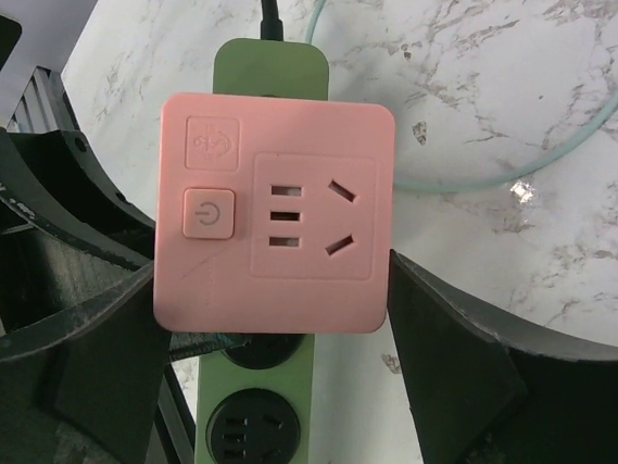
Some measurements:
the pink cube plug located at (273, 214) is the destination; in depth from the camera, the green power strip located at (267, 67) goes closer
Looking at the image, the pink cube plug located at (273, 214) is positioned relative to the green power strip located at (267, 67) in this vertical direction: down.
